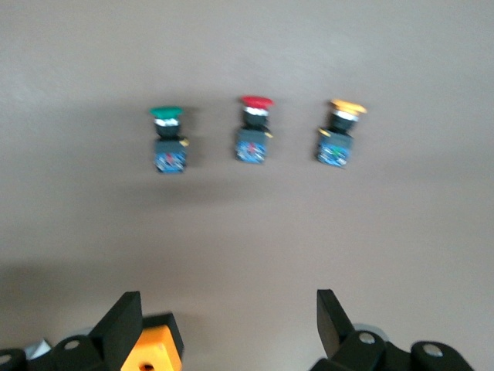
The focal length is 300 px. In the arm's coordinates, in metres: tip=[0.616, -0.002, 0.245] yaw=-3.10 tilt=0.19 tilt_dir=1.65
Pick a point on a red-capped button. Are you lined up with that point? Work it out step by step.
Red-capped button: at (251, 100)
Where the gripper would land: (237, 175)
Offset right in the picture ≈ 0.019 m
Offset up in the picture ≈ 0.096 m
Picture right, in the arm's axes = (cos(yaw), sin(yaw)) = (cos(-3.10), sin(-3.10)) = (-0.999, -0.042)
Picture up, in the arm's axes = (-sin(yaw), cos(yaw)) = (0.042, -0.999)
Move = offset right × picture right + offset up × picture up = 0.019 × (-0.999, -0.042) + 0.096 × (0.042, -0.999) = (-0.015, -0.097) m
New position = tip + move = (0.616, -0.002) + (-0.015, -0.097) = (0.601, -0.099) m
Length of the move = √((-0.015)² + (-0.097)²) = 0.098 m
Lined up (within 0.02 m)? 0.098 ≥ 0.02, so no
